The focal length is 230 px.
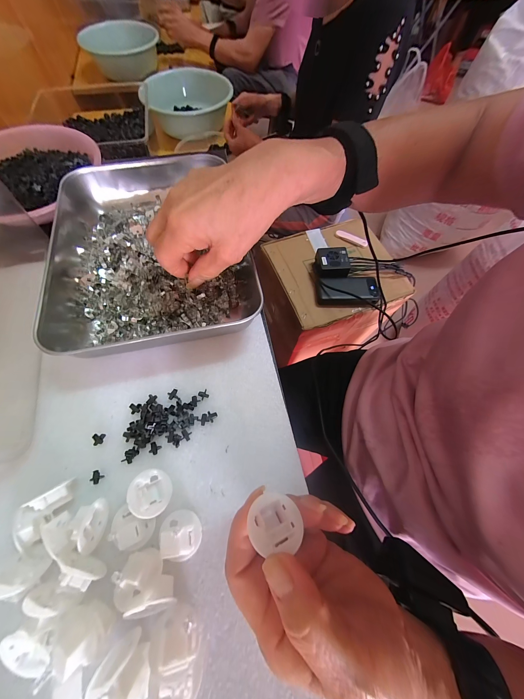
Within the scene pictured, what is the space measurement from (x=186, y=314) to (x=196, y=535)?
0.196 metres

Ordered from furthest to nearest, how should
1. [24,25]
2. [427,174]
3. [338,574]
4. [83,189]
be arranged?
[24,25] > [83,189] > [427,174] > [338,574]

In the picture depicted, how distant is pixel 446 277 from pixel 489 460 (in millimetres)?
870

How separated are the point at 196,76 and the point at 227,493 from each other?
4.081 feet

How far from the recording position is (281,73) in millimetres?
1095

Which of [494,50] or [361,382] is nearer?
[361,382]

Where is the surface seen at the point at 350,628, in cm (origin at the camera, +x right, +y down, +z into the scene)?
(4.4, 13.8, 11.3)

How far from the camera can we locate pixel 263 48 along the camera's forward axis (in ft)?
3.218

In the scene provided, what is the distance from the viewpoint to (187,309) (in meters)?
0.244

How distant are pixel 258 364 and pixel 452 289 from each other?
85.3 centimetres

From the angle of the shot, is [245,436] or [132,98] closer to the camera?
[245,436]

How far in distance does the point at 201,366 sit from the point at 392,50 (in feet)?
2.393

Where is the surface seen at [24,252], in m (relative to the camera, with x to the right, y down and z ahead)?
(-0.290, -0.118, 0.279)

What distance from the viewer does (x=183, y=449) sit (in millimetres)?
205

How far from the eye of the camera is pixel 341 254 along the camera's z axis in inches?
23.55

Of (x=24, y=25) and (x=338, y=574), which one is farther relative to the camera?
(x=24, y=25)

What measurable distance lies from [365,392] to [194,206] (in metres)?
0.315

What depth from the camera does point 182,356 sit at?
0.239m

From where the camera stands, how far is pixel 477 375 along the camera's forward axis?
197 millimetres

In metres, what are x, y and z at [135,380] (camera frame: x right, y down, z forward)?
(-0.126, 0.031, 0.227)

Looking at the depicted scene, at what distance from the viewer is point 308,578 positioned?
0.377ft

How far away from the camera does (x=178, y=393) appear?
22.3 centimetres

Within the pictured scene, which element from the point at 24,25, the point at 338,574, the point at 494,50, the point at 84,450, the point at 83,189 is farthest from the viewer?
the point at 24,25
